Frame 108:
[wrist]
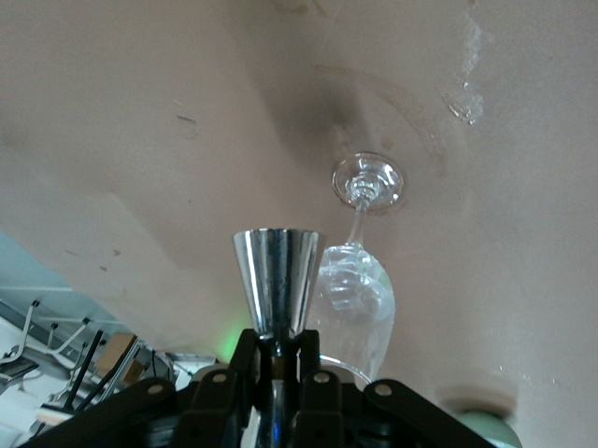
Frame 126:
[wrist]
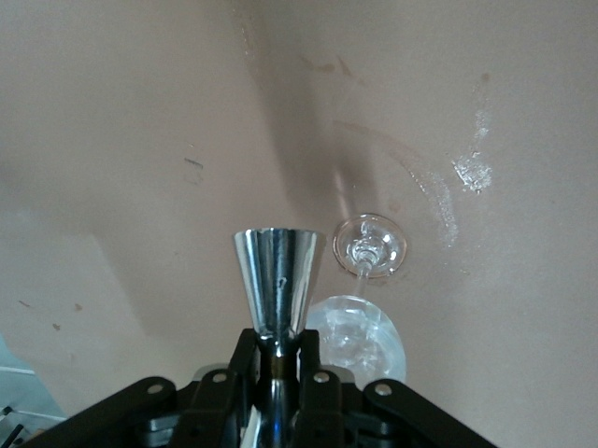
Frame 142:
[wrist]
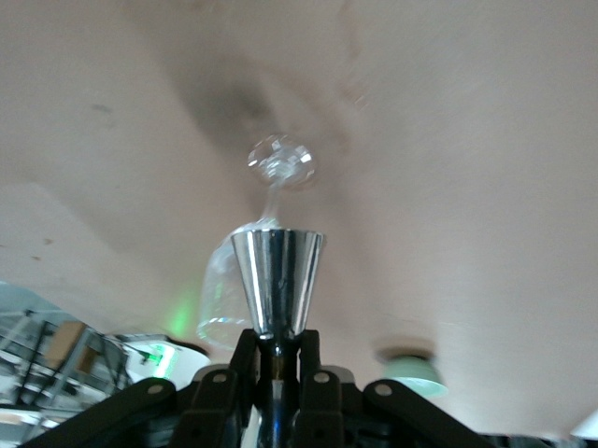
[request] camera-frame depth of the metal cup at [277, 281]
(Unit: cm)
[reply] approx. 14.0 cm
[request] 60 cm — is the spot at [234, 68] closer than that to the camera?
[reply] yes
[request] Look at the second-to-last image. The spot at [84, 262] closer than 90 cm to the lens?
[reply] yes
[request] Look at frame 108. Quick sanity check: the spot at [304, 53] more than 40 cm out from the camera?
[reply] no
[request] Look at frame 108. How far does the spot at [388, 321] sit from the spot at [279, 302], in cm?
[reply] approx. 14.4 cm
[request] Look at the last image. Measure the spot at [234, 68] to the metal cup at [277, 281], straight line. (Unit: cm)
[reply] approx. 23.6 cm
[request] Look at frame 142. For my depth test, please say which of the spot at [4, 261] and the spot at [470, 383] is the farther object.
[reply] the spot at [470, 383]
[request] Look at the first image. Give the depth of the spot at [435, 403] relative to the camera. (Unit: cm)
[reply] approx. 70.3 cm
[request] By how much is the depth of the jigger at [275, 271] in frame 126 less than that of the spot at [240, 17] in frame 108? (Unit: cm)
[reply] 12.9 cm
